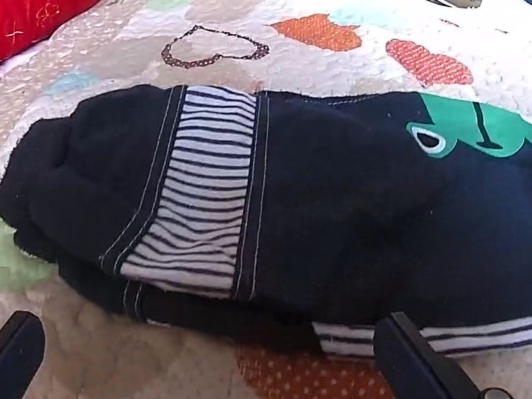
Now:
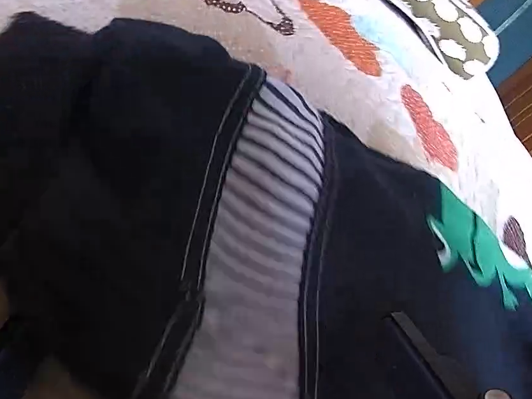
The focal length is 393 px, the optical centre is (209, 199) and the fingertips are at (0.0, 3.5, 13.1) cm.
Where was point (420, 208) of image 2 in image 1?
[397, 122]
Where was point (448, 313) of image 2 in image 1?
[447, 188]
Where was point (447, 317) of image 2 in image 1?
[447, 192]
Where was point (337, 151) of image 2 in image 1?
[271, 108]
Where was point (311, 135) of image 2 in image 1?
[237, 107]
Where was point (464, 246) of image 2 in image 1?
[468, 133]
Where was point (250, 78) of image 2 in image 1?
[174, 93]
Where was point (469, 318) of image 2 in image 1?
[482, 184]
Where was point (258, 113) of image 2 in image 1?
[188, 111]
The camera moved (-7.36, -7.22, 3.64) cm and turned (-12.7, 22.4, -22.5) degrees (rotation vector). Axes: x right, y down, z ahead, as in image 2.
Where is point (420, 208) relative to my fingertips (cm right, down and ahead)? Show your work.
In image 1: (397, 122)
Lens distortion: large, but it mostly cancels out here
With the camera's turn undone = (397, 122) rotated by (12.7, -22.4, 22.5) degrees = (268, 88)
Disparity in x = 268 − 420 = -152 px
Pixels from centre = 268 − 209 = 59 px
Depth = (focal length × move right − pixels from centre × move ahead) ÷ disparity = (393 × (-7.36) − 59 × 3.64) ÷ (-152) = (-2892.48 − 214.76) ÷ (-152) = -3107.24 ÷ (-152) = 20.4 cm
Right of the camera ≈ 12.2 cm
Down from the camera ≈ 0.5 cm
From the fingertips = (right, down, depth) − fingertips = (12.2, 0.5, 20.4) − (0.0, 3.5, 13.1) = (12.2, -3.0, 7.3) cm
Would closing now pinch that exact spot? no
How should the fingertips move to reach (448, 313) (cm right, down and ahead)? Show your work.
In image 1: (447, 188)
Lens distortion: too large to triangulate
Estimated depth ≈ 16.8 cm
Right of the camera ≈ 12.2 cm
Down from the camera ≈ 5.8 cm
From the fingertips = (right, down, depth) − fingertips = (12.2, 5.8, 16.8) − (0.0, 3.5, 13.1) = (12.2, 2.3, 3.7) cm
Would closing now pinch that exact spot? no
